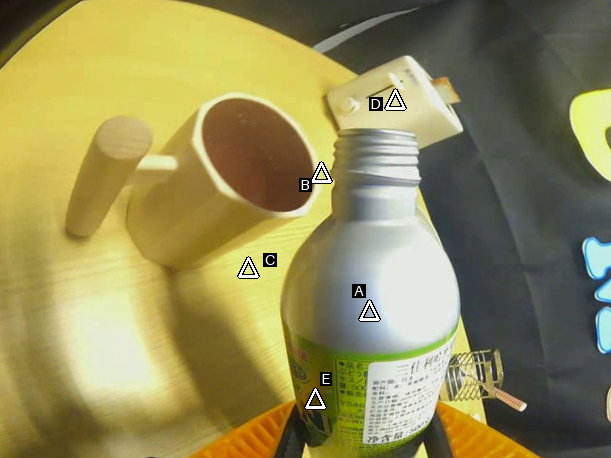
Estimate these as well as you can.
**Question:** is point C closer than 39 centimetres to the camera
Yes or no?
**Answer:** Yes

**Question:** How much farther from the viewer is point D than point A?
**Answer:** Approximately 33.4 centimetres.

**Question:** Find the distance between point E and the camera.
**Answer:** About 9.2 centimetres from the camera.

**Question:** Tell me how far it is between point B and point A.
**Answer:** I'd say 36.1 centimetres.

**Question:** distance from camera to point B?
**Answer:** Its depth is about 41.9 centimetres.

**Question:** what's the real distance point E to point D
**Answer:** 44.7 centimetres or so.

